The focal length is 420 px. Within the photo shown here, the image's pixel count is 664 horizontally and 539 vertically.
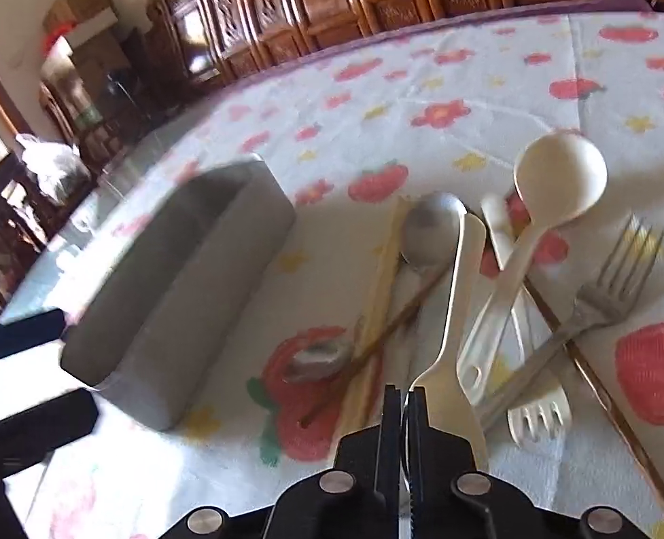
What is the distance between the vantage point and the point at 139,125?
1778 millimetres

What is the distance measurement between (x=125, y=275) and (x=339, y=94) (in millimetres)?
352

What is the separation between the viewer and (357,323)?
0.22 m

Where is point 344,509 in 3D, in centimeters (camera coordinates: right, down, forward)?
(0.1, 4.6, 7.1)

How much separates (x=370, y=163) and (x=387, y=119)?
0.263 ft

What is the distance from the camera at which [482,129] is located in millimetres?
309

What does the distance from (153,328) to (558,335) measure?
0.688 feet

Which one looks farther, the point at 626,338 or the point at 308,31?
the point at 308,31

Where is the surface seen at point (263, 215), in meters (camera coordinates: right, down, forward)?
(-0.050, -0.039, 0.299)

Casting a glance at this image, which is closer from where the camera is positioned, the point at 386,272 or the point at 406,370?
the point at 406,370

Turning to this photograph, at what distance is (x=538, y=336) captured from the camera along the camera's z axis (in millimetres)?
169

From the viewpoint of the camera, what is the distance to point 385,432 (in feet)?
0.31

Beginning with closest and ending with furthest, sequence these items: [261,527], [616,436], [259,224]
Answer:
[261,527], [616,436], [259,224]

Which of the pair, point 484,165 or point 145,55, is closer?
point 484,165

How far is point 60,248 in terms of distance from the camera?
746 millimetres

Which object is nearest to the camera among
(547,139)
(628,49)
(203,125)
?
(547,139)

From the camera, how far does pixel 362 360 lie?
0.20m

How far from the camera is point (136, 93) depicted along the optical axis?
171.6 cm

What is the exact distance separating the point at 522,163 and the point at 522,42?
0.32 metres

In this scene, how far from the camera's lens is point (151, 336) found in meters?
0.22

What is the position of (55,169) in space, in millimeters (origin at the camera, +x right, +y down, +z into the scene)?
(-1370, -499, 1678)

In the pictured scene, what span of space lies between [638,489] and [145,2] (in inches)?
91.42

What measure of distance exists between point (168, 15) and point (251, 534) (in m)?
2.12
